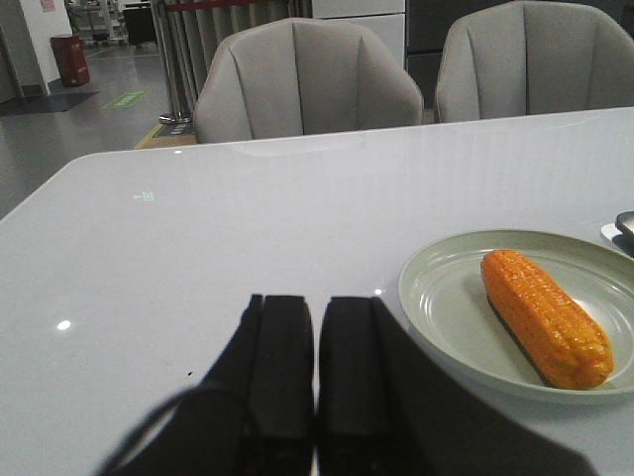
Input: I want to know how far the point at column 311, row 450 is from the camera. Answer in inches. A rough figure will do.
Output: approx. 3 inches
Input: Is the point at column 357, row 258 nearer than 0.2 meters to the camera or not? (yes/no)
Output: no
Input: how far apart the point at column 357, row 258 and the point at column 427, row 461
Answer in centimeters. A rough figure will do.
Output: approx. 43 centimeters
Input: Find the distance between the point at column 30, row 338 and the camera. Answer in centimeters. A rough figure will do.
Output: approx. 41 centimeters
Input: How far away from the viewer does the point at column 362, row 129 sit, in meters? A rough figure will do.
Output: approx. 1.13 meters
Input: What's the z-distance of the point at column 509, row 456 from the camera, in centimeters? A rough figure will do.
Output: approx. 6 centimeters
